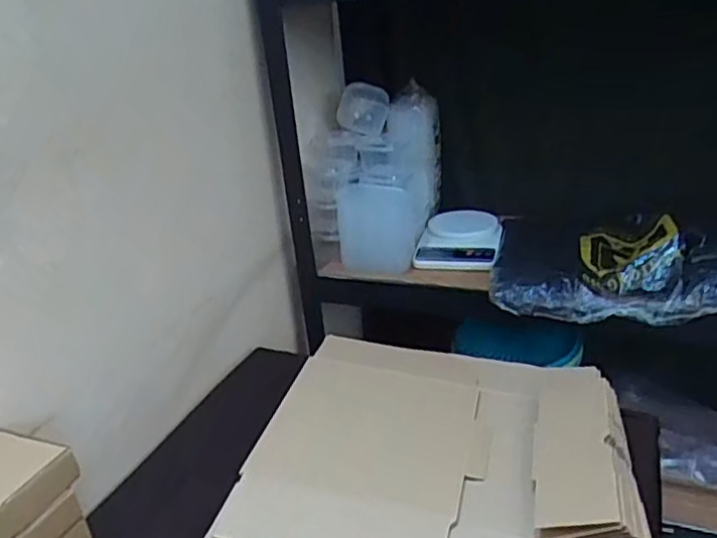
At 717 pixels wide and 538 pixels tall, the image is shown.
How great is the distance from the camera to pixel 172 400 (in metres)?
0.813

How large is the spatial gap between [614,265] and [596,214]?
0.378 m

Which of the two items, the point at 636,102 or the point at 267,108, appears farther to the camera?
the point at 267,108

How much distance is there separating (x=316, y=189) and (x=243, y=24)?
0.267m

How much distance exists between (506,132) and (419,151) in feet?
0.498

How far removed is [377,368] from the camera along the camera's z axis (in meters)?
0.778

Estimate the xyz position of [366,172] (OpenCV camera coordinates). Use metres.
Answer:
(0.012, -0.156, 1.054)

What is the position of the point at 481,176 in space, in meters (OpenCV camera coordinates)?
(0.227, -0.170, 1.197)

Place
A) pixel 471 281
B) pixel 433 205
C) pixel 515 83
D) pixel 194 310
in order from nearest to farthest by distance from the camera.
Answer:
pixel 515 83 → pixel 194 310 → pixel 471 281 → pixel 433 205

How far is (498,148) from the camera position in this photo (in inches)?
41.60

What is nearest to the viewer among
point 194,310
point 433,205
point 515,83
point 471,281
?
point 515,83

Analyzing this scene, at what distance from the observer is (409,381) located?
2.533ft

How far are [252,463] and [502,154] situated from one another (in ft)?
2.249

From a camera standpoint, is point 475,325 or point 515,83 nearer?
point 515,83

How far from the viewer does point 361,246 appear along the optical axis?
3.382ft

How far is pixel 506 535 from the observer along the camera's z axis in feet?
1.853

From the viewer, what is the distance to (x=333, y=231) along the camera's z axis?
3.383 feet

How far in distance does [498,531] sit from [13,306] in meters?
0.516

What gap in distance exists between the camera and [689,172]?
1132mm

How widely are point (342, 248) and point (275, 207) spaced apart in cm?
12.6

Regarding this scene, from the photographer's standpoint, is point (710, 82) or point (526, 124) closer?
point (710, 82)

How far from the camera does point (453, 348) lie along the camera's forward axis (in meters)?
1.066

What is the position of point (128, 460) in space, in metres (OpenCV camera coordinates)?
(-0.271, 0.226, 0.766)
